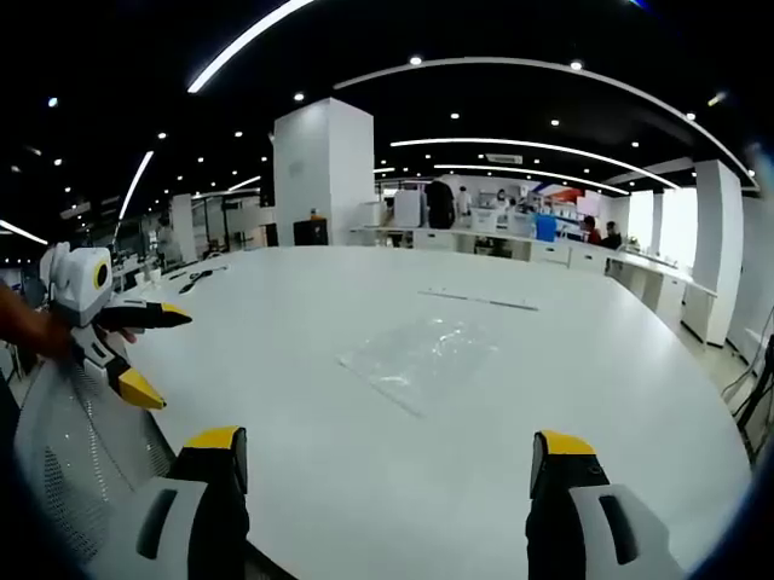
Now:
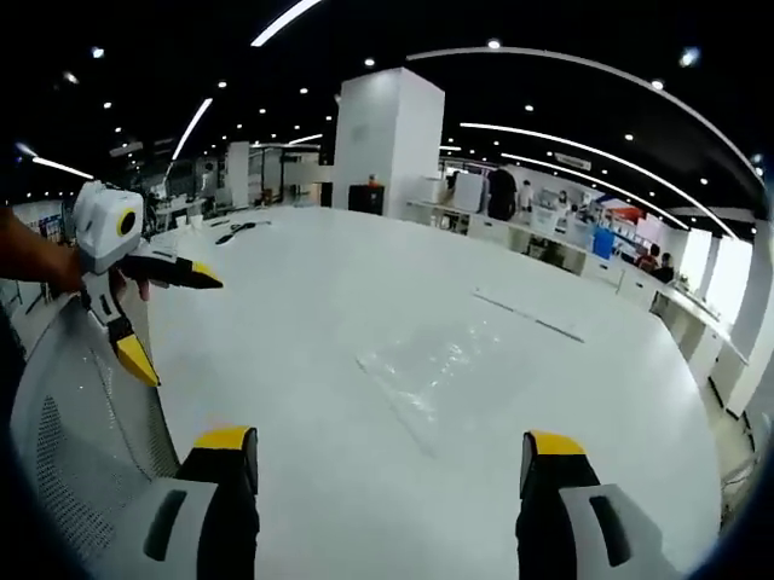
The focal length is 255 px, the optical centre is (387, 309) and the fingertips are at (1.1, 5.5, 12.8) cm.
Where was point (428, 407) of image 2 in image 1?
[413, 384]
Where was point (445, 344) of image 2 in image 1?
[416, 335]
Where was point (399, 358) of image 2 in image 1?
[376, 352]
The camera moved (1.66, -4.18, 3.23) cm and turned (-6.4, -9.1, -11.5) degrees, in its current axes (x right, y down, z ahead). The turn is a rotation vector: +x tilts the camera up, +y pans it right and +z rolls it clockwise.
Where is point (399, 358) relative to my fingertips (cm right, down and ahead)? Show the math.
Same point in image 1: (376, 352)
Lens distortion: small
With the camera's turn undone = (376, 352) rotated by (6.4, 9.1, 11.5) degrees = (411, 324)
Shift in y = 324 - 358 = -34 px
Pixels from centre = 324 - 309 = 15 px
Depth = (focal length * move down - pixels from centre * move ahead) / shift = (255 * (-4.18) - 15 * 3.23) / (-34) = (-1065.9 - 48.45) / (-34) = -1114.35 / (-34) = 32.8 cm
Right of the camera = (x - centre x) * depth / focal length = (399 - 387) * 32.8 / 255 = 1.5 cm
Down from the camera = (y - centre y) * depth / focal length = (358 - 309) * 32.8 / 255 = 6.3 cm
From the fingertips = (right, down, depth) - fingertips = (1.5, 6.3, 32.8) - (1.1, 5.5, 12.8) = (0.4, 0.8, 20.0) cm
Between the fingers? no
